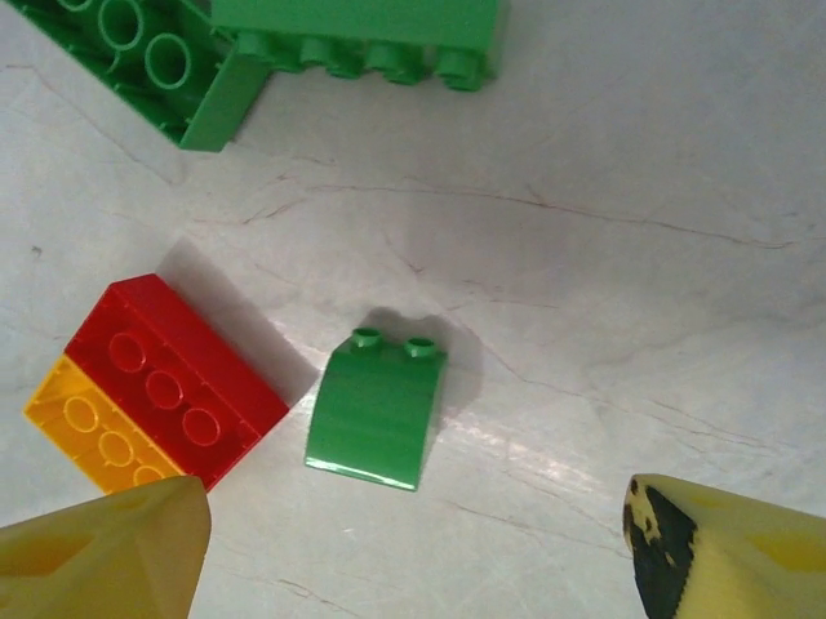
[request] Are my fingertips within 9 centimeters of the small green studded brick at (374,415)?
[a] No
[b] Yes
[reply] b
